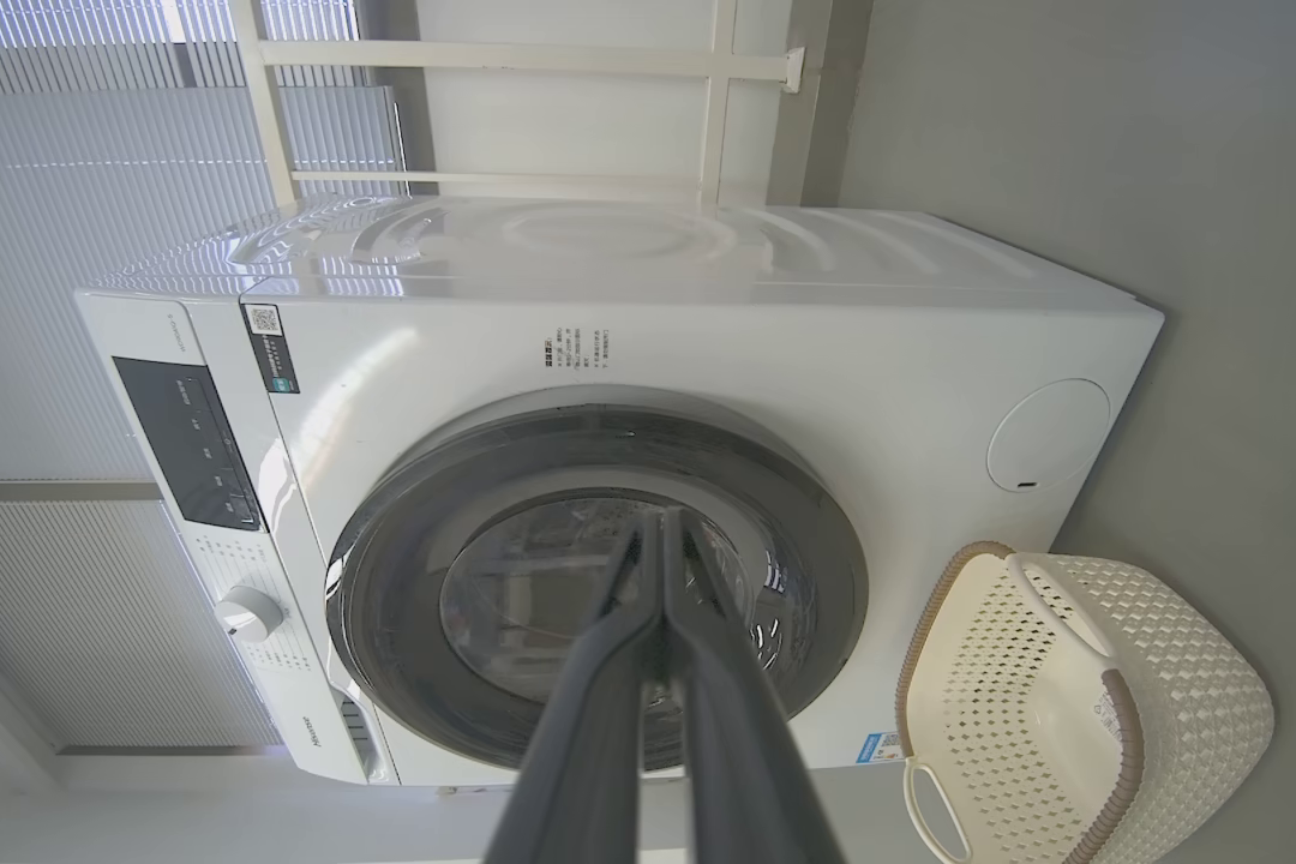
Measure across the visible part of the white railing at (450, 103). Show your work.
Real size ≈ 76.0 cm
Edge pixels: (252, 103), (726, 103)
Size in the image = 726 − 252 = 474 px
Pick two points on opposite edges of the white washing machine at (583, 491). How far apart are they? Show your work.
Real size ≈ 75.4 cm
Edge pixels: (163, 491), (1077, 491)
Size in the image = 1077 − 163 = 914 px
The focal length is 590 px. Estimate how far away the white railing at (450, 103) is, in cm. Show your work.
Distance = focal length × real size / size in the image = 590 × 76.0 / 474 = 94.6 cm
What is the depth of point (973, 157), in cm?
66.7
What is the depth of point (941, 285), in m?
0.446
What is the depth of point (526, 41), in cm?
95.0
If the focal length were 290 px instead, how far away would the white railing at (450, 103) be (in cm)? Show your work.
Distance = focal length × real size / size in the image = 290 × 76.0 / 474 = 46.5 cm
